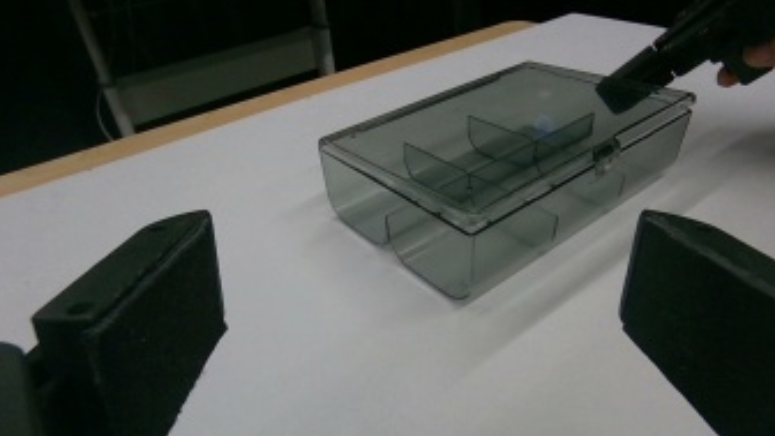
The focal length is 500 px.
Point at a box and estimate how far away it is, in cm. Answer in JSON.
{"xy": [483, 171], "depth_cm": 29.0}
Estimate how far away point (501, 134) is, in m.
0.339
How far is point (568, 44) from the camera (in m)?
0.559
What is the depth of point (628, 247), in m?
0.265
